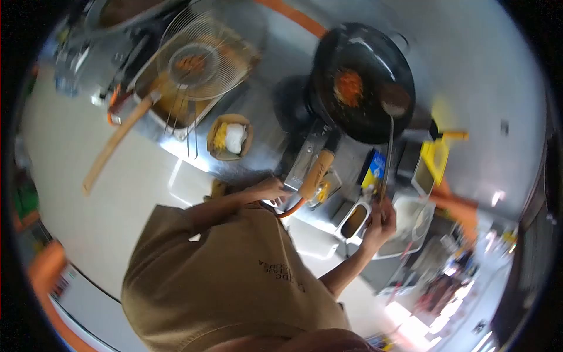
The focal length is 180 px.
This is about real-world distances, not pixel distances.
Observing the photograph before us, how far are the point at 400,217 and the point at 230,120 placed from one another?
103.5 centimetres

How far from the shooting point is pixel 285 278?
0.229 metres

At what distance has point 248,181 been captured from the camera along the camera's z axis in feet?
2.082

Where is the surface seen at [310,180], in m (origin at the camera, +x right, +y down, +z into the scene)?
(0.059, 0.005, 0.424)

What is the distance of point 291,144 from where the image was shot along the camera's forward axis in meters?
0.661

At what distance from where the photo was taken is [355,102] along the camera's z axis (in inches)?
21.06

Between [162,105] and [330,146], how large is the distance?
1.623 feet

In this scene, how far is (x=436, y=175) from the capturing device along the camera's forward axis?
738 millimetres

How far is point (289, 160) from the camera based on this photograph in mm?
692

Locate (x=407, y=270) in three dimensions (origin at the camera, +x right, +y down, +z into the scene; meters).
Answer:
(0.997, 0.757, 1.077)

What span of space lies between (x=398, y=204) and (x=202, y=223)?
94.2 centimetres

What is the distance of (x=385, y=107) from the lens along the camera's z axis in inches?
16.46

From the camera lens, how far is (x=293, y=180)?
0.574 m

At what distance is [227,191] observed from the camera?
25.87 inches

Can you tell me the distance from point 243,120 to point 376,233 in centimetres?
46.4

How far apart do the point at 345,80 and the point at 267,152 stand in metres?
0.372

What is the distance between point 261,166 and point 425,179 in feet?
3.200

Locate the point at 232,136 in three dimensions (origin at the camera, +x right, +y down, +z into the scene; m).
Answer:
(-0.154, -0.120, 0.495)
